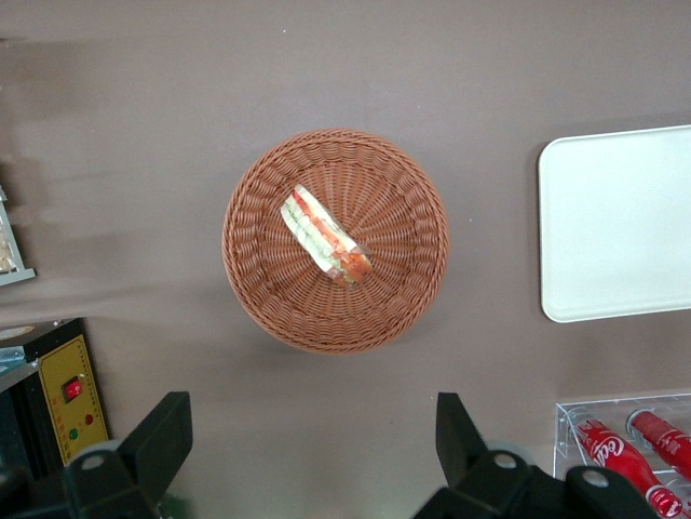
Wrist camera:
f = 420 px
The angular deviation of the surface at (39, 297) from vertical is 90 deg.
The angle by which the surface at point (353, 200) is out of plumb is 87 deg.
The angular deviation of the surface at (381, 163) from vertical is 29 deg.
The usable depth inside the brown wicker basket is 5 centimetres.
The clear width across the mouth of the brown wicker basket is 27 centimetres.
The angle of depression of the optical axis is 81 deg.
